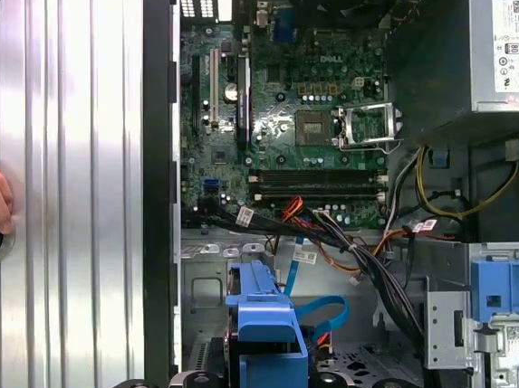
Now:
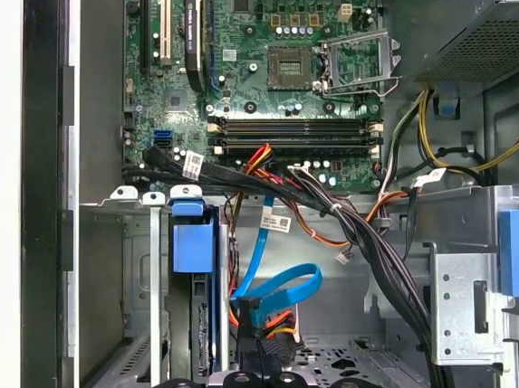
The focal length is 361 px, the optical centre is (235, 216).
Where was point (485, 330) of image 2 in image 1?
[462, 345]
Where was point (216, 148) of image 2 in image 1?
[256, 195]
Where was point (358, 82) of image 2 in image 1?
[368, 142]
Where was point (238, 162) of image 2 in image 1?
[272, 205]
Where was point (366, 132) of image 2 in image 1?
[374, 181]
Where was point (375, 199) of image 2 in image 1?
[381, 234]
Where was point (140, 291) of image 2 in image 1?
[192, 307]
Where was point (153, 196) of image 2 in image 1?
[230, 252]
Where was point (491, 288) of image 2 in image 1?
[466, 316]
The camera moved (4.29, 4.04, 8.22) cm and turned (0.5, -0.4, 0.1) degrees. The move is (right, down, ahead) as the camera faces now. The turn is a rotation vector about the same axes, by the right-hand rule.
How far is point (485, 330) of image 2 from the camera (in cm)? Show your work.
In image 1: (462, 345)
Lens distortion: small
With the camera's turn undone = (462, 345) rotated by (-0.5, 0.4, -0.1) degrees = (466, 349)
Parallax in x = 466 - 485 = -19 px
Pixels from centre = 466 - 235 = 231 px
Depth = (focal length * move right - pixels from centre * move ahead) / parallax = (361 * 4.29 - 231 * 8.22) / (-19) = (1548.69 - 1898.82) / (-19) = -350.13 / (-19) = 18.4 cm
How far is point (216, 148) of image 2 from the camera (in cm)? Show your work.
In image 1: (256, 195)
Lens distortion: small
With the camera's turn undone = (256, 195) rotated by (-0.5, 0.4, -0.1) degrees = (258, 198)
Parallax in y = 198 - 148 = 50 px
Pixels from centre = 198 - 216 = -18 px
Depth = (focal length * move down - pixels from centre * move ahead) / parallax = (361 * 4.04 - (-18) * 8.22) / 50 = (1458.44 - (-147.96)) / 50 = 1606.4 / 50 = 32.1 cm
